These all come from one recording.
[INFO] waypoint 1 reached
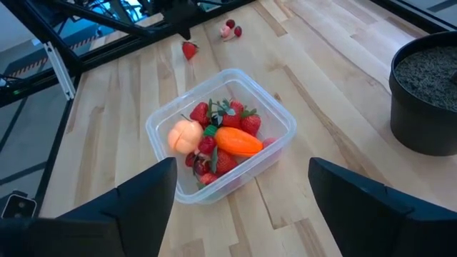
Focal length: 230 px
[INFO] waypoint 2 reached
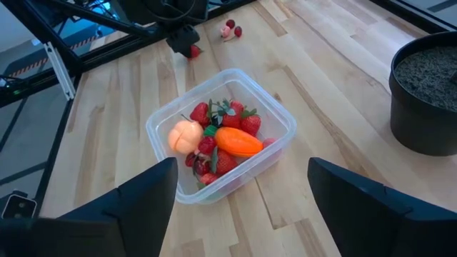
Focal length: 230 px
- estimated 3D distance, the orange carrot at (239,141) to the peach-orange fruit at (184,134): 0.083 m
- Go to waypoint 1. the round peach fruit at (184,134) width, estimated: 0.051 m
